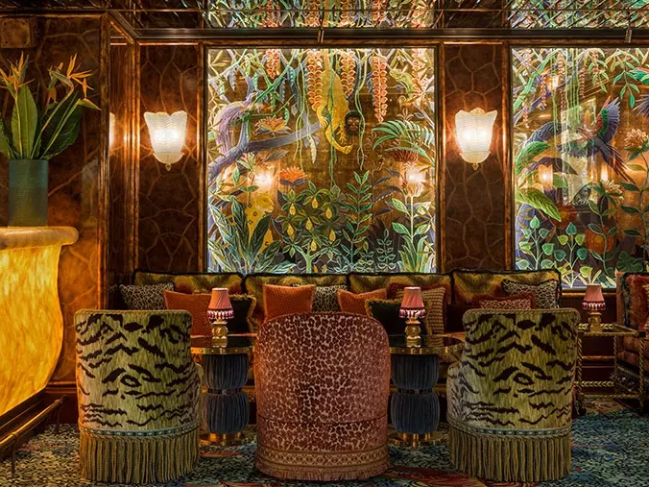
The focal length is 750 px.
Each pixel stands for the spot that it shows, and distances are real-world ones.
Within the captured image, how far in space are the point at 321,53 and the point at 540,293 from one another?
2815mm

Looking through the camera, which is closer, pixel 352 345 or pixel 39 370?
pixel 352 345

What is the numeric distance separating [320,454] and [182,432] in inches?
30.1

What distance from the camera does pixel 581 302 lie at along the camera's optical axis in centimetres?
659

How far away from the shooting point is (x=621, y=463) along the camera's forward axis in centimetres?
422

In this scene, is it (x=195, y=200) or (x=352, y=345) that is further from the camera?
(x=195, y=200)

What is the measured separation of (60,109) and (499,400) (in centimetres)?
352

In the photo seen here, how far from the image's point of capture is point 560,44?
6584 mm

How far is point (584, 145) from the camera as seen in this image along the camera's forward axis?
6634 mm

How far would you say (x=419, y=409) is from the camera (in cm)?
463

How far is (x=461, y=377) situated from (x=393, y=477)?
653 mm

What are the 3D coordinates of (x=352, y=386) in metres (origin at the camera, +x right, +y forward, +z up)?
(0.14, 3.75, -0.72)

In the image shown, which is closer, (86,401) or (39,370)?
(86,401)

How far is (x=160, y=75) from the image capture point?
21.7 ft

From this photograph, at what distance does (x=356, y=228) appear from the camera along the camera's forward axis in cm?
661

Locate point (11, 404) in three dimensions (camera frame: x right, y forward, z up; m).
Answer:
(-1.86, 4.48, -0.96)

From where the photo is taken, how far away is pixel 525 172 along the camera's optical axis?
6634mm

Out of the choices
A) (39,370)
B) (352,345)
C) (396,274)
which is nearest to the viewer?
(352,345)

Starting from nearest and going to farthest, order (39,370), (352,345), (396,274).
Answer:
(352,345) < (39,370) < (396,274)

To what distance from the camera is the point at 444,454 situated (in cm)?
442

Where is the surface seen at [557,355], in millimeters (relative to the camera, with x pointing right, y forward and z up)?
(1186, 3770, -572)

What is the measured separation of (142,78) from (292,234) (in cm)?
191

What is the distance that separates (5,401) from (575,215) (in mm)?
4837
